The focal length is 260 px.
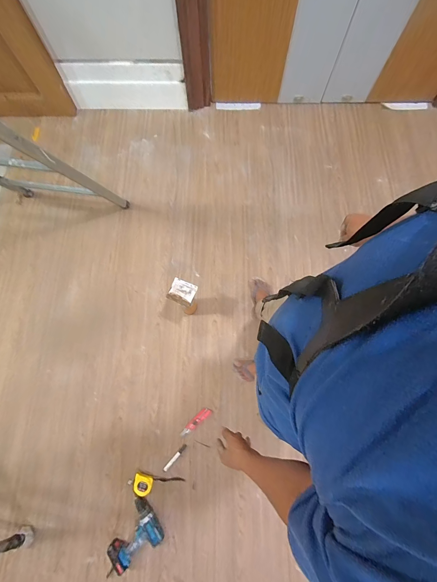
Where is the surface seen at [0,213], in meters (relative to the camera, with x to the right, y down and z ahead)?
(-1.277, -0.450, 1.534)

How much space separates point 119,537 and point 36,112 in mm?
2329

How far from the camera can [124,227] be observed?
1463mm

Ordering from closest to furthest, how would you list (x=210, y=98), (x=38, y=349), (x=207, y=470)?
(x=207, y=470)
(x=38, y=349)
(x=210, y=98)

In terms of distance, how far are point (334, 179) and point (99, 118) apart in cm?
154.3

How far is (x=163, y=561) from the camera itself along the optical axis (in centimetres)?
105.2

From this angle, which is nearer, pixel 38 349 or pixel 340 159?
pixel 38 349

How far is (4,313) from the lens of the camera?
1.37 meters

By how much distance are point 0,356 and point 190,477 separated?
1086mm

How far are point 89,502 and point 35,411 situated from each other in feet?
1.56

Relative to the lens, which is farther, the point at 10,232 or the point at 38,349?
the point at 10,232

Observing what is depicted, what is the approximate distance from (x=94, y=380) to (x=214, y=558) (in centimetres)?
89.3

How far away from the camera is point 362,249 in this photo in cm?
30.9

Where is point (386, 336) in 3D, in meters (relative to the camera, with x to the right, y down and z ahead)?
(0.128, 0.035, 0.204)

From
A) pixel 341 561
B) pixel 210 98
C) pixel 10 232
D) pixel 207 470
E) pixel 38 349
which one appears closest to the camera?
pixel 341 561

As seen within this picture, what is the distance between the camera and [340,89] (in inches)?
69.31

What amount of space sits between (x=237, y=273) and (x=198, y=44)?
1222mm

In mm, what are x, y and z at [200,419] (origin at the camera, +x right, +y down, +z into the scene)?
(-85, 589, 1215)

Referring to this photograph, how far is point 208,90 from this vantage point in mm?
1607

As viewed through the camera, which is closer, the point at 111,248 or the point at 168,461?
the point at 168,461

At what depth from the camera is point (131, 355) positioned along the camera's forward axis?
1302 millimetres

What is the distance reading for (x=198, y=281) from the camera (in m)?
1.39

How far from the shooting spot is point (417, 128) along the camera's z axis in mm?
1655
